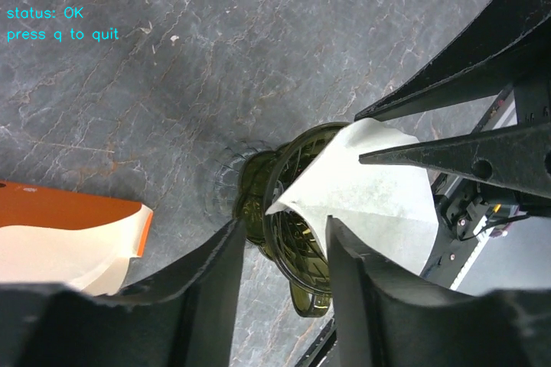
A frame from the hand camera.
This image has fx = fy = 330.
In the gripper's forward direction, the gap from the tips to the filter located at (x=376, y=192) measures 3.9 centimeters.
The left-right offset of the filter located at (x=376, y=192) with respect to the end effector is 5.3 centimeters right.
